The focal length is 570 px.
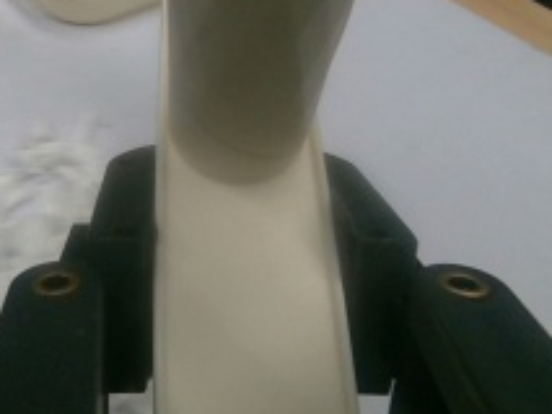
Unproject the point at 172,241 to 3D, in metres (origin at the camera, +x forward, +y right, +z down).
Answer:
(0.086, -0.016, 0.005)

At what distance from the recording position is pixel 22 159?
25.0 cm

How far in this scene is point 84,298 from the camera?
0.067 meters

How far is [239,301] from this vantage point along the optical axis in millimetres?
82

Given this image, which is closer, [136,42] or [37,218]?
[37,218]

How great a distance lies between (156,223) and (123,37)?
265 millimetres

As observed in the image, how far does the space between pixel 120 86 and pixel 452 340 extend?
0.858 feet

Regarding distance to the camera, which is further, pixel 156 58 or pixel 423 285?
pixel 156 58

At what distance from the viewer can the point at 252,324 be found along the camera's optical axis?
0.265 feet

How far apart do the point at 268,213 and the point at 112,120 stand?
0.685ft

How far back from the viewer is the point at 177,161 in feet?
0.310

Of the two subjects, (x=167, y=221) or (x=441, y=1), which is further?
(x=441, y=1)

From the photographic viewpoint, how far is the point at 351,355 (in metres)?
0.080

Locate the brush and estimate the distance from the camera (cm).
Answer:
[255, 296], 8.3 cm

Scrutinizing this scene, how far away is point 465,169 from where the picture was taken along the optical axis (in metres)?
0.313

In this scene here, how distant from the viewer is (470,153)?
32.2 centimetres

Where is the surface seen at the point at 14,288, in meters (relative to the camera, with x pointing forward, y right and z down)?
(0.068, -0.033, 0.011)

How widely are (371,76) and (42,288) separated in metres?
0.303
